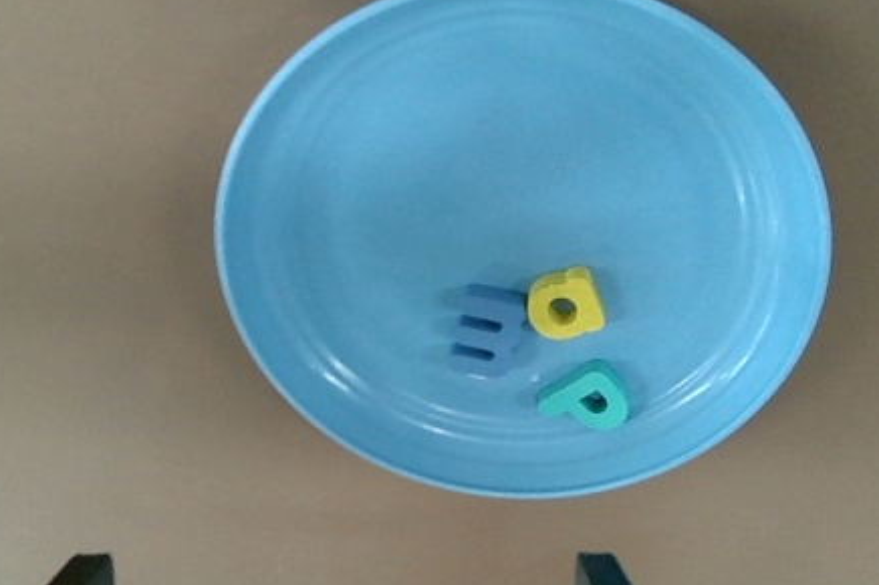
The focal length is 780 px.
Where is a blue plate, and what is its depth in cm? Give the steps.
Position in the image: (500, 130)
Endpoints: (216, 236), (829, 236)
Apparent size = 829 − 216 = 613 px
Physical size ≈ 19.2 cm
Depth = focal length × physical size ÷ apparent size = 780 × 19.2 ÷ 613 = 24.4 cm
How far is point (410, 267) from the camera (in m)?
0.282
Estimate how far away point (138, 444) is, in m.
0.360
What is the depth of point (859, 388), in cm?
28.5
